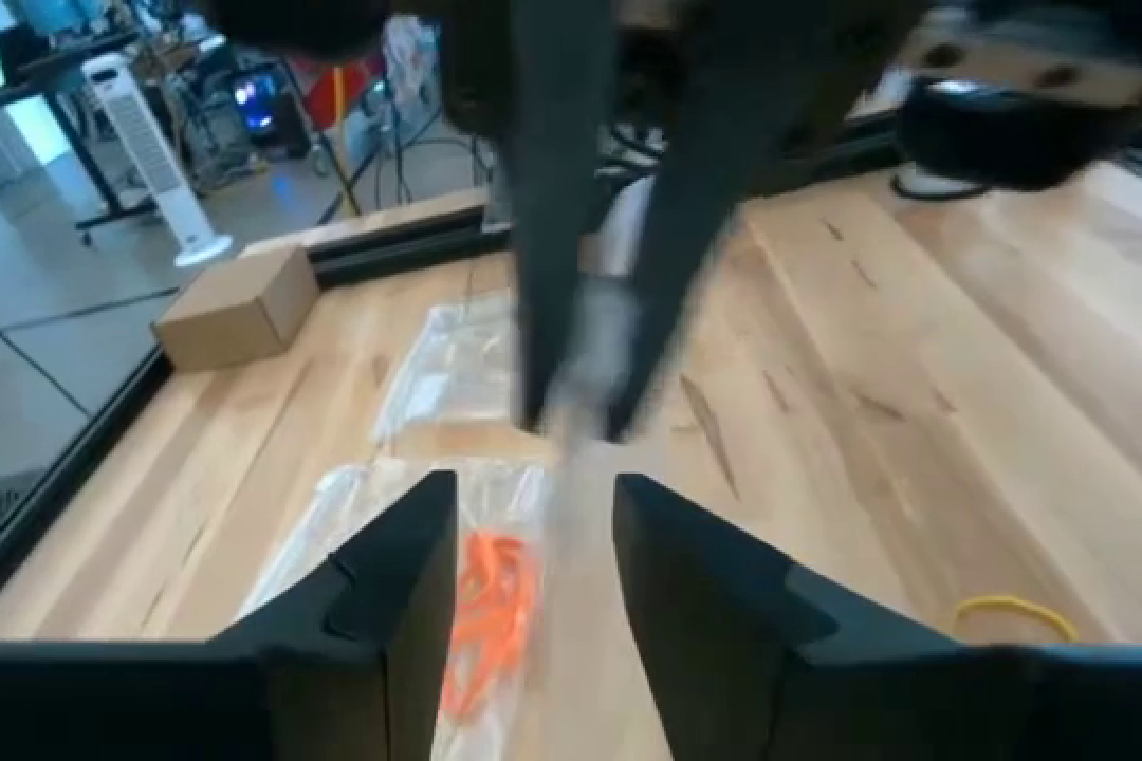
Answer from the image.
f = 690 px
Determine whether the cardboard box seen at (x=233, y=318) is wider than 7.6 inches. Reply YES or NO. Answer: NO
